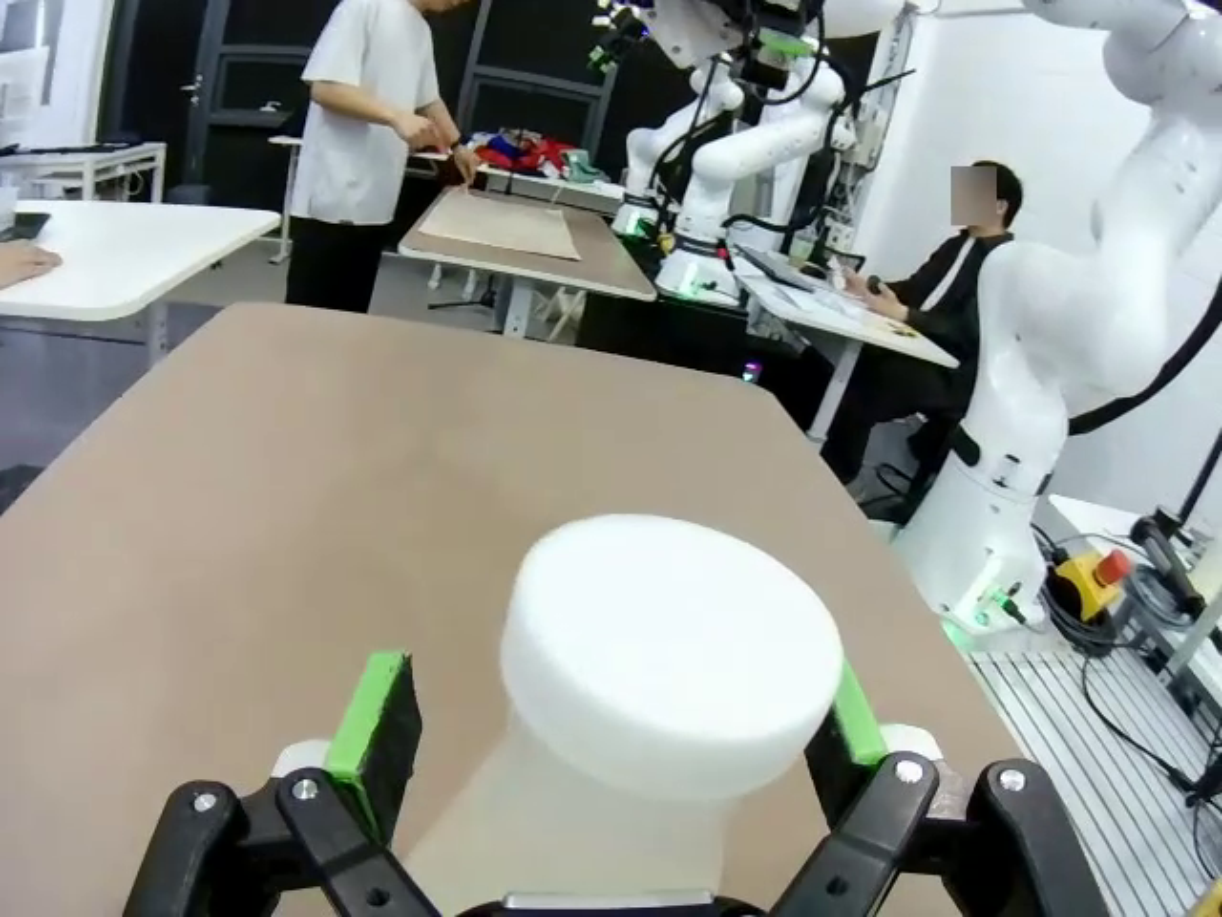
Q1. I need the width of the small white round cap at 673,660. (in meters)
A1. 0.045 m

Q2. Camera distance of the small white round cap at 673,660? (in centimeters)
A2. 8.7 cm

